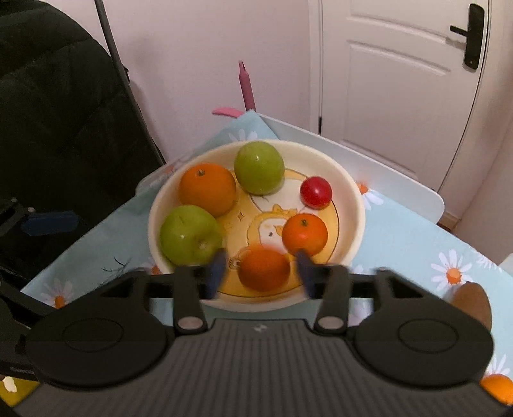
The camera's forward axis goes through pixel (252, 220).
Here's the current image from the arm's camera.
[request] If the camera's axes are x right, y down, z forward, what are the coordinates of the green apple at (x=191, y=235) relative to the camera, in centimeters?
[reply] [-5.1, 2.8, 17.2]
